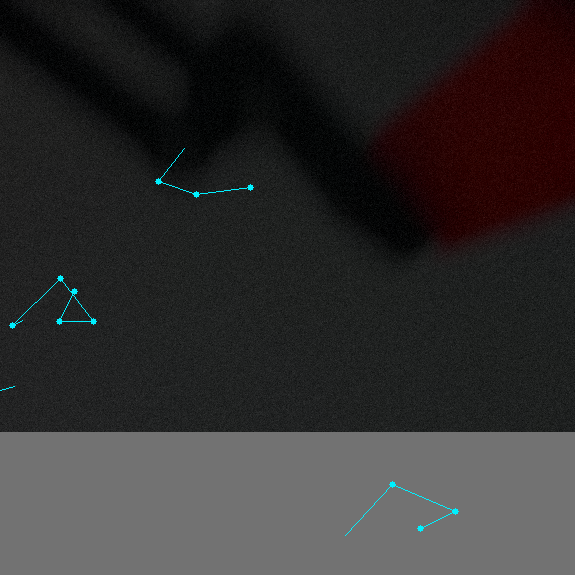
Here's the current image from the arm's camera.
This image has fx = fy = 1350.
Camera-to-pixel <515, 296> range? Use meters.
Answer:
0.299 m.
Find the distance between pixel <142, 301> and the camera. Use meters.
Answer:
0.338 m.
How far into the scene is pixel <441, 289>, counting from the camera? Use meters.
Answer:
0.307 m.
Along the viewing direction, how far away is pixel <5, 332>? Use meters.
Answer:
0.349 m.
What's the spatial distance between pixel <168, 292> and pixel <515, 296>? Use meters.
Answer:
0.088 m.
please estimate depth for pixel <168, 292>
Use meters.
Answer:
0.336 m.
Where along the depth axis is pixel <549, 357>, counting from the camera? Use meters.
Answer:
0.288 m.
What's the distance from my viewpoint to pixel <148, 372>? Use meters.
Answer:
0.326 m.
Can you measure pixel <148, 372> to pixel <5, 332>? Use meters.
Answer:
0.045 m.
